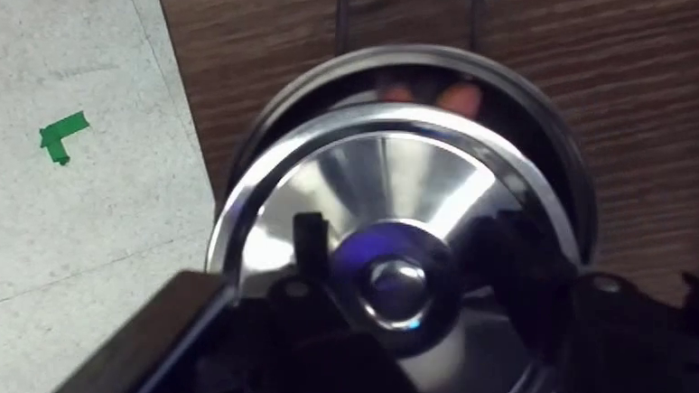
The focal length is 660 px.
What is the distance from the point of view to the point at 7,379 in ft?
3.40

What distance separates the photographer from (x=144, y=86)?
0.93 metres

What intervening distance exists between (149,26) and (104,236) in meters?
0.32

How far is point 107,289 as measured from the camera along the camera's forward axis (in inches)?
39.43

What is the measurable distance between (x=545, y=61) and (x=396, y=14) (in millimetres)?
46

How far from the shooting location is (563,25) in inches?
7.68

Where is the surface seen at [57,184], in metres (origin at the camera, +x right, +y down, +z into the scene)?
(-0.436, -0.018, 0.963)

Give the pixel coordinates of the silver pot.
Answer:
[419,54]

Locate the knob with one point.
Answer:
[398, 291]

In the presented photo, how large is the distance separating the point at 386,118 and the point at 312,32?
0.171ft

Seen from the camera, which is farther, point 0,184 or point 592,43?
point 0,184

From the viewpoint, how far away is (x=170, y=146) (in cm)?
94.9

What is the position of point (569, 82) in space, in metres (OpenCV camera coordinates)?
(0.064, -0.034, 0.198)

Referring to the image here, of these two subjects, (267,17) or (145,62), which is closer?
(267,17)

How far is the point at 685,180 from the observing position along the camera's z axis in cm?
20.5

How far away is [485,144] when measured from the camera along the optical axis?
0.16 metres

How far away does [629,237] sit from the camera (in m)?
0.21

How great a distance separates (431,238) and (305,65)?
7.0 centimetres

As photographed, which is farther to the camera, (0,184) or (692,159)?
(0,184)
